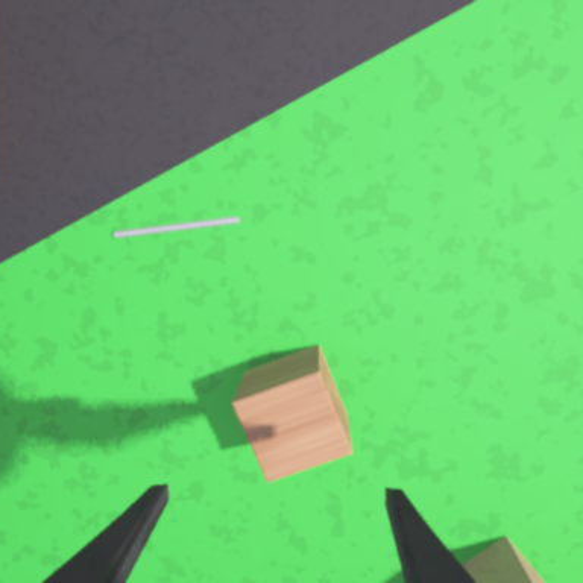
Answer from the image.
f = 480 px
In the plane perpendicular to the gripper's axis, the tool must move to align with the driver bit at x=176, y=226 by 2.1 inches to the left and 3.1 inches up.
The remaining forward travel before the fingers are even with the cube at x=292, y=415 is 2.3 inches.
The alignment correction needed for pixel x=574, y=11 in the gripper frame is 4.7 inches to the right and 6.6 inches up.
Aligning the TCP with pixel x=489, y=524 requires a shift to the right.
